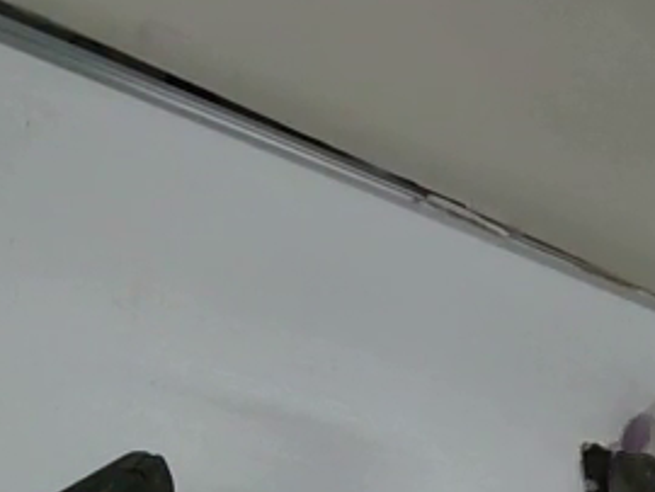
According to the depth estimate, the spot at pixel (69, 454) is 19.2 inches from the camera.
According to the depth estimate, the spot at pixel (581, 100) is 28.7 inches from the camera.
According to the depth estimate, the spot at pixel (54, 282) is 21.7 inches from the camera.
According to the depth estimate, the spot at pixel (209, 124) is 27.7 inches from the camera.
